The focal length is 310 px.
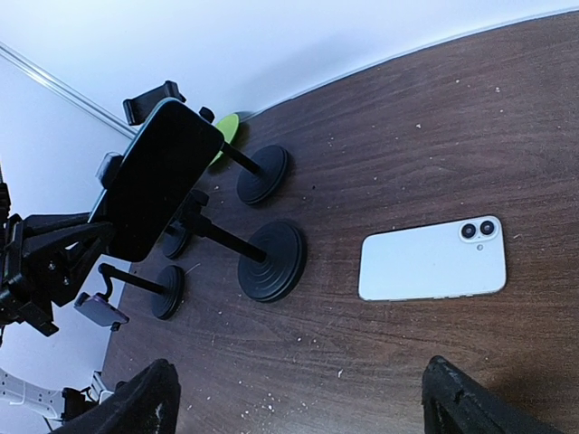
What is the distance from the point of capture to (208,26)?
486 millimetres

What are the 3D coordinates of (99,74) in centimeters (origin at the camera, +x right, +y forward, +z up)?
(-51.3, 64.1, 37.2)

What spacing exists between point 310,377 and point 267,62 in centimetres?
53.7

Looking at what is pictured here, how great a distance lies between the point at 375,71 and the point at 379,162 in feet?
0.613

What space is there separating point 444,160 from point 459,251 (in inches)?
4.34

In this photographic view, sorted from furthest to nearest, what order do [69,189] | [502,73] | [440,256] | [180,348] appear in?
[69,189] → [180,348] → [502,73] → [440,256]

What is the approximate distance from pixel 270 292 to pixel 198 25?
491mm

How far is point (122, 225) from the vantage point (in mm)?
225

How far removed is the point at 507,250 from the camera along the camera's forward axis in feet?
0.736

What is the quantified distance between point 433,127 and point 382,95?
0.115 meters

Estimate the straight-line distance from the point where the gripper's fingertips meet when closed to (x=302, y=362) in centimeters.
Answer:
24.5

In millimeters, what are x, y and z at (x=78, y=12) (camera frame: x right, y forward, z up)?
(-473, 452, 445)

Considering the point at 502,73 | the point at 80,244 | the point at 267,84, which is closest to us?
the point at 80,244

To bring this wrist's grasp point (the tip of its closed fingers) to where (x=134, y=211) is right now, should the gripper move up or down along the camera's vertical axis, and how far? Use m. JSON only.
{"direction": "up", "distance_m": 0.058}

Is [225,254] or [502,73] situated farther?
[225,254]

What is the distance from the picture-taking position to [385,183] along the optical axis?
34.6cm

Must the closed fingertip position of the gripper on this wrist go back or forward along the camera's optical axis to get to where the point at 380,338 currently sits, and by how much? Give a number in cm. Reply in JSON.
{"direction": "forward", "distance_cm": 17.8}

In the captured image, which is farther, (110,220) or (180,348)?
(180,348)

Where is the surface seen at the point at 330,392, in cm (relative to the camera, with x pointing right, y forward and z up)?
(3.7, 27.4, -18.0)

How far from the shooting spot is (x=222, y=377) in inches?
14.84

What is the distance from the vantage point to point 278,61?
53.9 cm

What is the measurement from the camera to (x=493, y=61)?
0.304 m

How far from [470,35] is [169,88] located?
1.397ft

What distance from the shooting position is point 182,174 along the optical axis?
0.807 ft

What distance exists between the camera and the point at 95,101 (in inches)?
29.60

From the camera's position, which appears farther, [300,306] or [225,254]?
[225,254]

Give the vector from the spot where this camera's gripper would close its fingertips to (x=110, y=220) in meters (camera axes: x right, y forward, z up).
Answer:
(-0.148, 0.124, 0.050)
